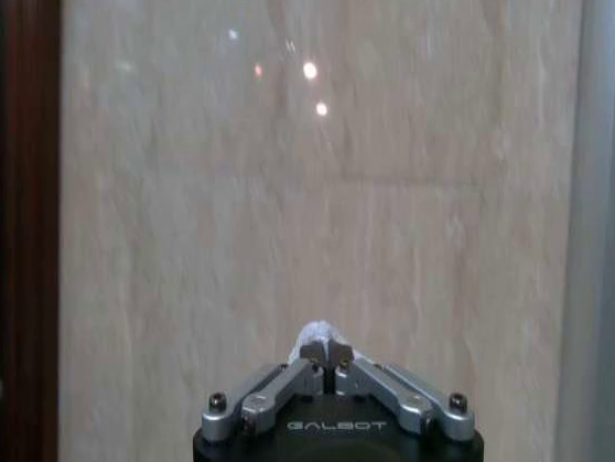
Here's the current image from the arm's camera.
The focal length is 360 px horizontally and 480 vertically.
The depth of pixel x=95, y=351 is 34.8 cm.
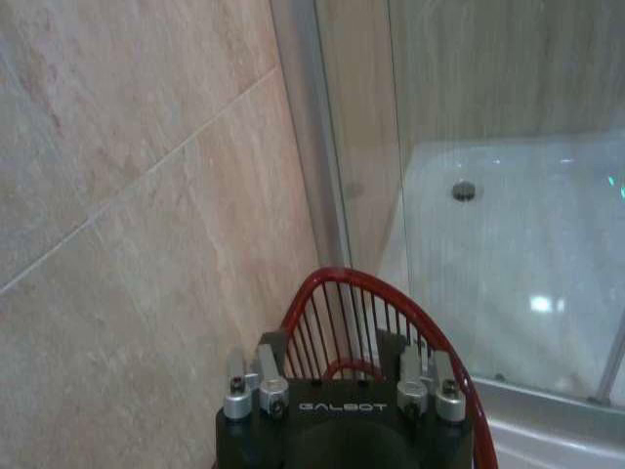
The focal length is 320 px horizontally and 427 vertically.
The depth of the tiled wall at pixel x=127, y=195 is 21.1 cm.
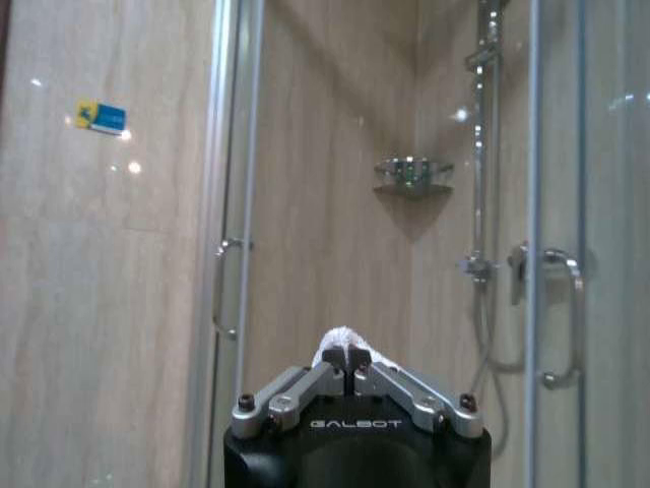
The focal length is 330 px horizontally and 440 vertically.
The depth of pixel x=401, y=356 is 130.2 cm.
